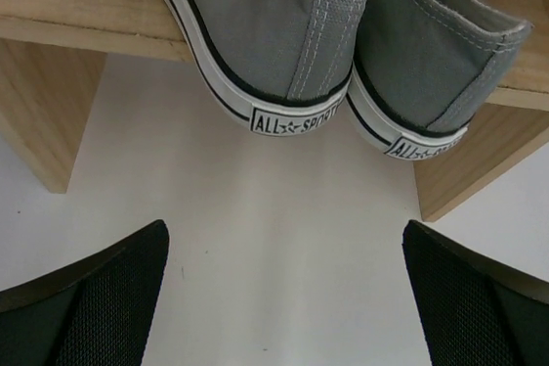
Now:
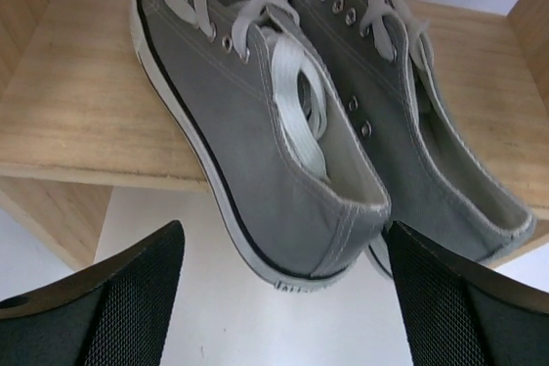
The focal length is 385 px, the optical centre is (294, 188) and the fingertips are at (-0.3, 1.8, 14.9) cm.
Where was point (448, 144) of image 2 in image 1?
out of view
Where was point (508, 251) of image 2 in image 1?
[499, 61]
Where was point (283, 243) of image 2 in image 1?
[256, 52]
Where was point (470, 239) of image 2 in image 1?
[457, 59]
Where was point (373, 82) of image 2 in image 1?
out of view
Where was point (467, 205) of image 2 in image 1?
[454, 17]
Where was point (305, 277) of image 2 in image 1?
[281, 102]
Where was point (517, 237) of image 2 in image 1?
[509, 37]
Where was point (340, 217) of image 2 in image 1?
out of view
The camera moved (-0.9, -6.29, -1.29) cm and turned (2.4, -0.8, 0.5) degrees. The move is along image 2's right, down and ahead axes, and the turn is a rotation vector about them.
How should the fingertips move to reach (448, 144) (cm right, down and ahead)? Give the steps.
Match in image 1: out of view, so can't triangulate
Estimated depth ≈ 18.0 cm
Right of the camera = (x - centre x) · depth / focal length = (448 - 294) · 18.0 / 385 = 7.2 cm
Down from the camera = (y - centre y) · depth / focal length = (144 - 188) · 18.0 / 385 = -2.1 cm
Offset = (right, down, depth) - fingertips = (7.2, -2.1, 18.0) - (-0.3, 1.8, 14.9) = (7.5, -3.9, 3.1) cm
Between the fingers? no
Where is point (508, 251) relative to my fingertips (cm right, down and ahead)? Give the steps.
Match in image 1: (499, 61)
Lens distortion: small
With the camera's turn undone = (499, 61) rotated by (-2.4, 0.8, -0.5) degrees = (502, 76)
Parallax in y = 76 - 251 = -175 px
Pixels from centre = 76 - 188 = -112 px
Depth = (focal length · move down - pixels from centre · move ahead) / parallax = (385 · (-6.29) - (-112) · (-1.29)) / (-175) = (-2421.65 - 144.48) / (-175) = -2566.13 / (-175) = 14.7 cm
Right of the camera = (x - centre x) · depth / focal length = (508 - 294) · 14.7 / 385 = 8.2 cm
Down from the camera = (y - centre y) · depth / focal length = (251 - 188) · 14.7 / 385 = 2.4 cm
Offset = (right, down, depth) - fingertips = (8.2, 2.4, 14.7) - (-0.3, 1.8, 14.9) = (8.5, 0.6, -0.2) cm
Between the fingers? no
